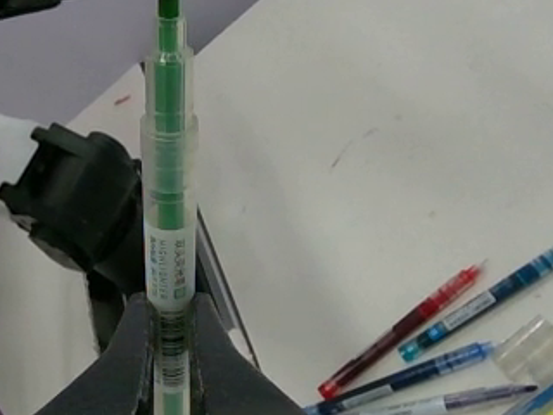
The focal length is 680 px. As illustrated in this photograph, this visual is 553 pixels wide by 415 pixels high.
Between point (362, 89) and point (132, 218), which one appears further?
point (362, 89)

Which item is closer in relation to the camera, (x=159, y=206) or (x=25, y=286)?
(x=159, y=206)

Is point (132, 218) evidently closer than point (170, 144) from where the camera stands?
No

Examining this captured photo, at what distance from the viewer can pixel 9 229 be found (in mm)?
727

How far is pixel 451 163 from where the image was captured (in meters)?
0.457

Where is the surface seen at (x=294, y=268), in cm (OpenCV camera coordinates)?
(1.1, 4.3, 48.1)

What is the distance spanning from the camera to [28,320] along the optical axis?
61.5 centimetres

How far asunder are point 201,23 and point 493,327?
49.0 cm

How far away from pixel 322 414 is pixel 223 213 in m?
0.202

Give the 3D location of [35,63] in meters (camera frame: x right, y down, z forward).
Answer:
(-0.260, -0.157, 0.708)

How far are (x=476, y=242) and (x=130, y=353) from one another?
1.122ft

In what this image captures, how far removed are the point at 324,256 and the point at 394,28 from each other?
0.205 m

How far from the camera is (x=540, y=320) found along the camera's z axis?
37.1cm

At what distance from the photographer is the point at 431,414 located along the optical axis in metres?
0.371

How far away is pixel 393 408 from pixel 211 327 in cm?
28.6

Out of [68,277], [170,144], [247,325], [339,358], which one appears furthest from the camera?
[68,277]

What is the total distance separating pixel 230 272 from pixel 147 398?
0.424 m

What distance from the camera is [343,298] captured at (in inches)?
17.57

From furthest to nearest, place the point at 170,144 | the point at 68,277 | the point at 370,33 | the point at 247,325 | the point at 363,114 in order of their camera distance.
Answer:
the point at 68,277
the point at 370,33
the point at 363,114
the point at 247,325
the point at 170,144

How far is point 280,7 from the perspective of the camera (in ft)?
2.196

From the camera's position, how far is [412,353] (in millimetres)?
396

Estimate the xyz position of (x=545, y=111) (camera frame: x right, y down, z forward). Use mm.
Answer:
(162, -59, 440)

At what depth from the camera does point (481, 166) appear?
44.3 centimetres
